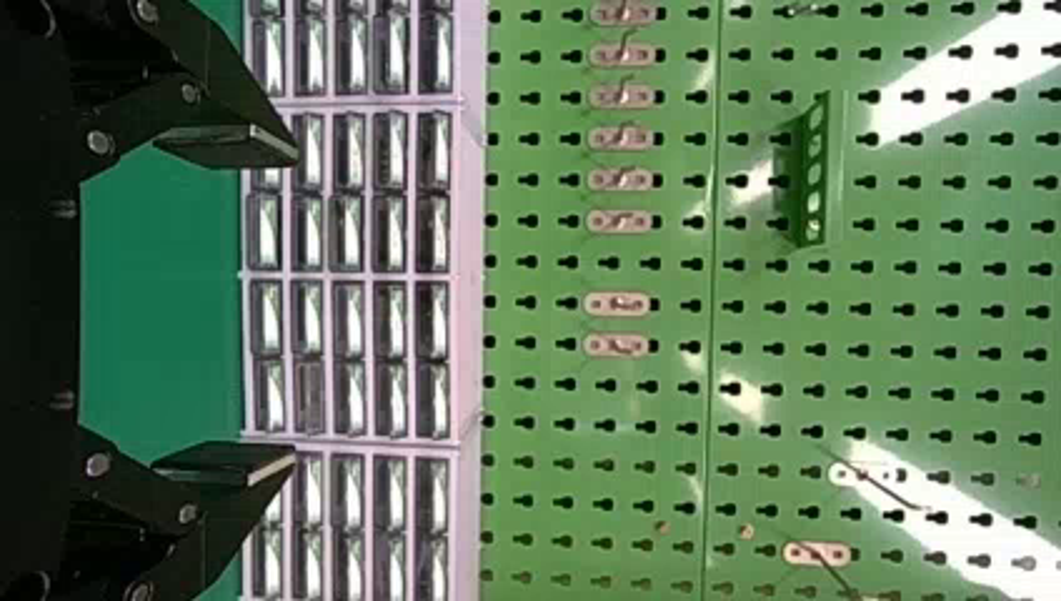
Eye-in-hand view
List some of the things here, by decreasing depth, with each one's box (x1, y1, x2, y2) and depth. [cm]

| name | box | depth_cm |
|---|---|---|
| metallic rectangular part | [583, 333, 651, 358] | 66.0 |
| metallic rectangular part | [583, 293, 651, 318] | 65.9 |
| metallic rectangular part | [586, 210, 653, 233] | 65.5 |
| metallic rectangular part | [588, 123, 653, 153] | 64.9 |
| metallic rectangular part | [591, 43, 656, 68] | 64.8 |
| metallic rectangular part | [333, 363, 368, 436] | 52.8 |
| metallic rectangular part | [293, 195, 325, 270] | 52.6 |
| metallic rectangular part | [253, 18, 285, 98] | 52.3 |
| metallic rectangular part | [415, 283, 450, 361] | 52.2 |
| metallic rectangular part | [245, 193, 283, 270] | 52.2 |
| metallic rectangular part | [328, 195, 365, 273] | 52.2 |
| metallic rectangular part | [333, 113, 368, 190] | 52.1 |
| metallic rectangular part | [418, 363, 450, 441] | 52.1 |
| metallic rectangular part | [295, 15, 328, 95] | 52.0 |
| metallic rectangular part | [373, 110, 408, 190] | 51.9 |
| metallic rectangular part | [373, 195, 408, 273] | 51.8 |
| metallic rectangular part | [335, 13, 370, 95] | 51.6 |
| metallic rectangular part | [418, 110, 453, 190] | 51.4 |
| metallic rectangular part | [415, 195, 450, 273] | 51.3 |
| metallic rectangular part | [420, 10, 455, 93] | 51.1 |

